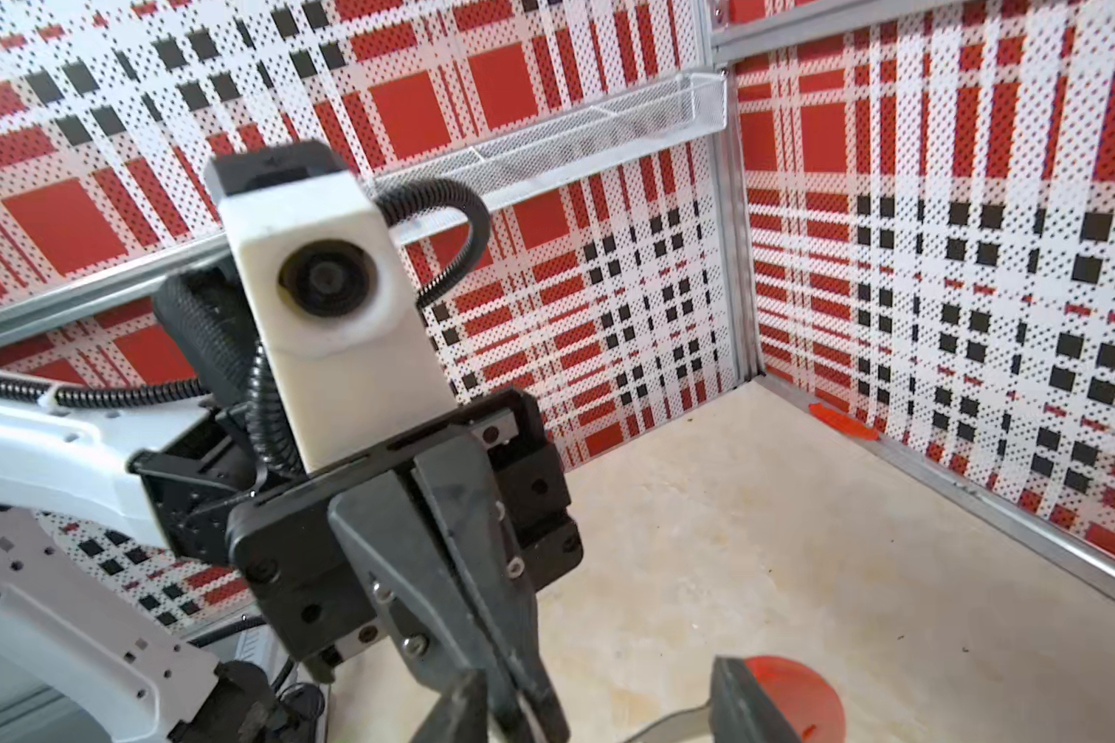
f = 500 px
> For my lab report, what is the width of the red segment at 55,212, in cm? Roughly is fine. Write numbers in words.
seven centimetres
